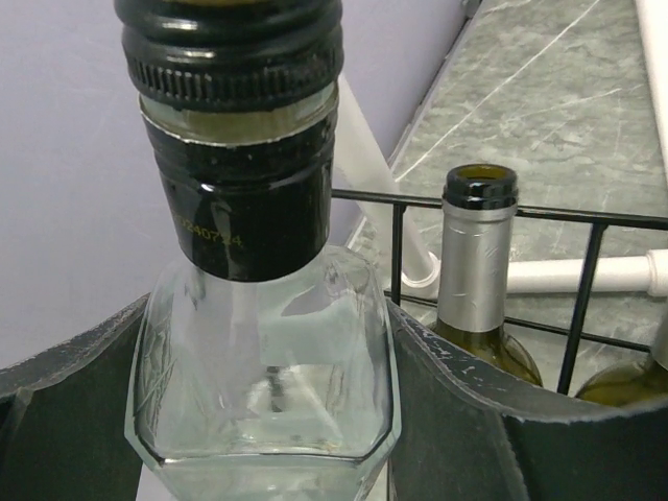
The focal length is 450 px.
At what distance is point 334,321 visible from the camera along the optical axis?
11.5 centimetres

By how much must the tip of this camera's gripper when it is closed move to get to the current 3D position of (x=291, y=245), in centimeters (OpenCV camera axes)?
(1.1, -1.9, -5.3)

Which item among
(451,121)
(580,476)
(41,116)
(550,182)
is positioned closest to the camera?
(580,476)

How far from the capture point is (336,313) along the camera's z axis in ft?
0.382

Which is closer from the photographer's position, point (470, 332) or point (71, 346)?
point (71, 346)

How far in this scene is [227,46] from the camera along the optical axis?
0.065 m

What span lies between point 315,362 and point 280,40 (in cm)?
7.2

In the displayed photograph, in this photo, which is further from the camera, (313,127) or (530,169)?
(530,169)

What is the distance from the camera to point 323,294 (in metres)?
0.116

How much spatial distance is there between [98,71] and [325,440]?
0.217 meters

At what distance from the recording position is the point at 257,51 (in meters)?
0.066

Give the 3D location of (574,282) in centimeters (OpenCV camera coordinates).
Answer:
(18.4, 2.5, 36.3)

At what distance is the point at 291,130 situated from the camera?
2.99 inches

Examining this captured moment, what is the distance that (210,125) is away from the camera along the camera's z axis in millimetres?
72

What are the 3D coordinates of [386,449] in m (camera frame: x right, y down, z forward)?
(0.012, 0.047, 0.108)

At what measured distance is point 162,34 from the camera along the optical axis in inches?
2.56

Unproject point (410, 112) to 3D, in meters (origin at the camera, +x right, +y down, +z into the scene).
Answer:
(0.083, -0.152, 0.505)

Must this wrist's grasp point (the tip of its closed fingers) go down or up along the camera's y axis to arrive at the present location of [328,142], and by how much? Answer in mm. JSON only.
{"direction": "up", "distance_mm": 39}

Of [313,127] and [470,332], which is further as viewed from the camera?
[470,332]

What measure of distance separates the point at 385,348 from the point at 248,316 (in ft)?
0.124

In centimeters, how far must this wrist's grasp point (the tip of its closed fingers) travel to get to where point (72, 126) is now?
15.8

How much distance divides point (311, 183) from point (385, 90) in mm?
401

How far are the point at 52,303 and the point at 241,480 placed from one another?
0.662ft

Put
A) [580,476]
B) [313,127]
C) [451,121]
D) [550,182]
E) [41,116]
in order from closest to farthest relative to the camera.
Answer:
[580,476], [313,127], [41,116], [550,182], [451,121]

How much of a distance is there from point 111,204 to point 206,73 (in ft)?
0.716

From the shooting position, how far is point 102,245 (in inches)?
10.22

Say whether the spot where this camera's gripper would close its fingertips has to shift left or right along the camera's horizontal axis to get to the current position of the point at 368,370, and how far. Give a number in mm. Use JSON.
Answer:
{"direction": "right", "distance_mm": 29}
